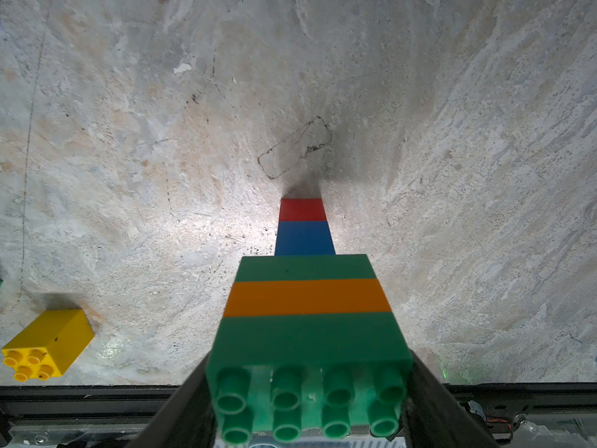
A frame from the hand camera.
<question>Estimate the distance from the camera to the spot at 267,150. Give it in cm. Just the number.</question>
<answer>18.1</answer>
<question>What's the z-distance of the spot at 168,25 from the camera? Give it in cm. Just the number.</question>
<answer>15.0</answer>
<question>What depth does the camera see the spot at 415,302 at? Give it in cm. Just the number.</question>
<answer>24.4</answer>
